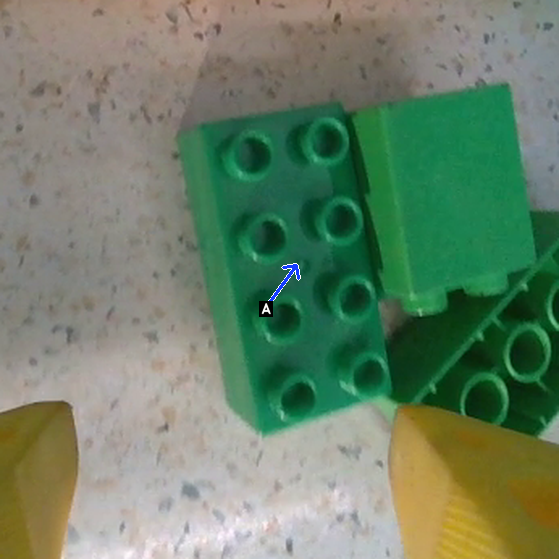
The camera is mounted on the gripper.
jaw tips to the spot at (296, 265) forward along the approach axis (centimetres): 4
